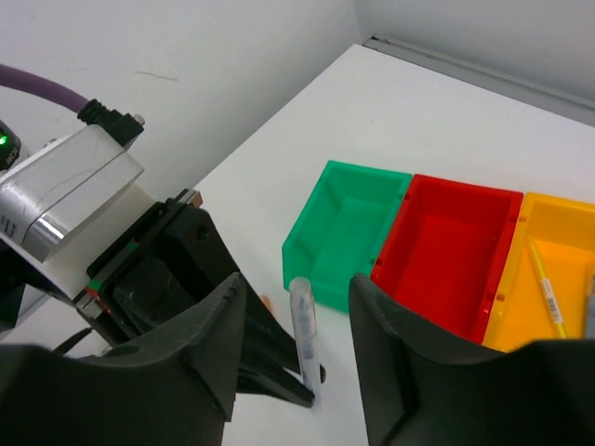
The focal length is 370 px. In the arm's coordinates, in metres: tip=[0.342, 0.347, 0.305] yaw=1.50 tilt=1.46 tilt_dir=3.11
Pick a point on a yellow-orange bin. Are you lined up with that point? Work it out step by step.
Yellow-orange bin: pixel (561, 225)
Spot straight below the gripper: (406, 401)
Offset right in the image ≈ 0.191 m
Offset up in the image ≈ 0.145 m
Image right, in the arm's axes = (cos(yaw), sin(yaw)) = (cos(1.50), sin(1.50)) = (0.071, 0.997)
Image up, in the arm's axes = (-sin(yaw), cos(yaw)) = (-0.997, 0.071)
Move = offset right × image right + offset up × image up = 0.191 × (0.071, 0.997) + 0.145 × (-0.997, 0.071) = (-0.131, 0.201) m
New position = tip + move = (0.342, 0.347) + (-0.131, 0.201) = (0.211, 0.548) m
Length of the move = √((-0.131)² + 0.201²) = 0.240 m
Lined up (within 0.02 m)? 0.240 ≥ 0.02, so no
